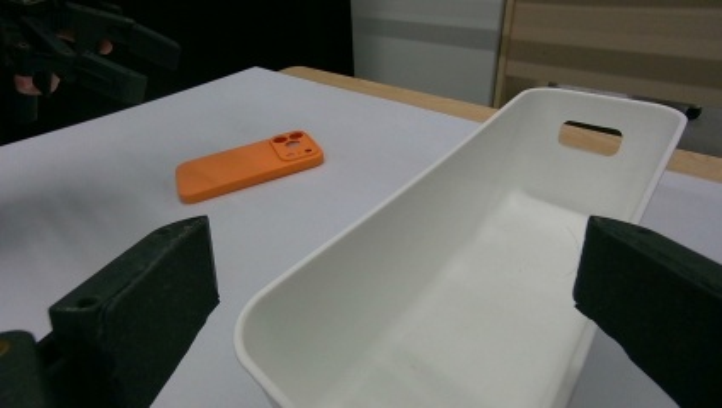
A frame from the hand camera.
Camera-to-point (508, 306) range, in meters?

0.230

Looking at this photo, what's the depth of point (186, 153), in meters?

0.446

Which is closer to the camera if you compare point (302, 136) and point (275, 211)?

point (275, 211)

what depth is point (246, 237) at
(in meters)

0.310

